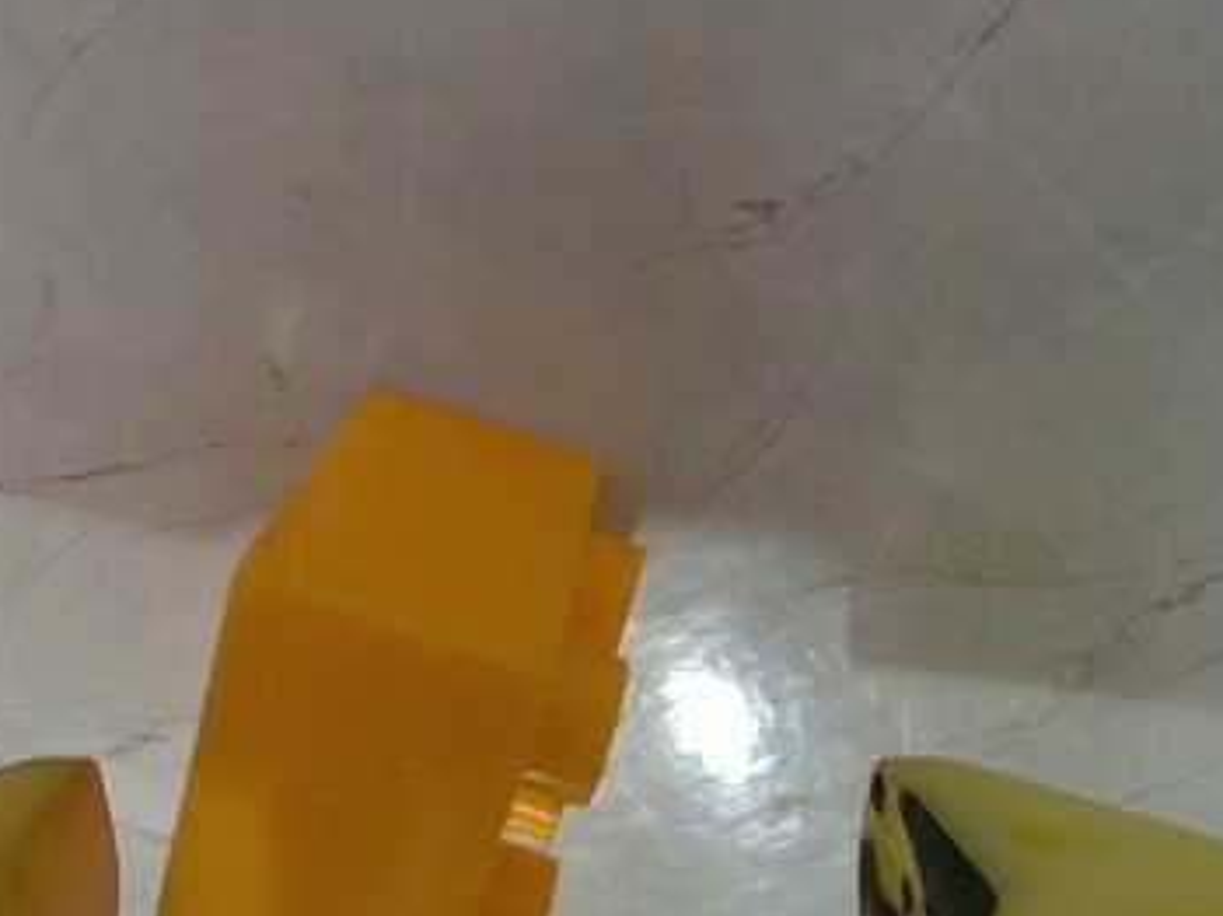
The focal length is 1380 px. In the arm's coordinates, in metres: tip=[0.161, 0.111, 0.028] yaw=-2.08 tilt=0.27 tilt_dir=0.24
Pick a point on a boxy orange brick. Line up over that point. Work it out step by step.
Boxy orange brick: pixel (375, 781)
Spot straight below the gripper: (484, 830)
Offset right in the picture ≈ -0.005 m
Offset up in the picture ≈ 0.011 m
Picture right, in the arm's axes = (cos(yaw), sin(yaw)) = (cos(-2.08), sin(-2.08)) = (-0.487, -0.873)
Picture up, in the arm's axes = (-sin(yaw), cos(yaw)) = (0.873, -0.487)
Move = offset right × picture right + offset up × picture up = -0.005 × (-0.487, -0.873) + 0.011 × (0.873, -0.487) = (0.012, -0.001) m
Goal = tip + move = (0.161, 0.111) + (0.012, -0.001) = (0.173, 0.110) m
Distance to move = √(0.012² + (-0.001)²) = 0.012 m
Lined up before the move (within 0.02 m)? 0.012 < 0.02, so yes
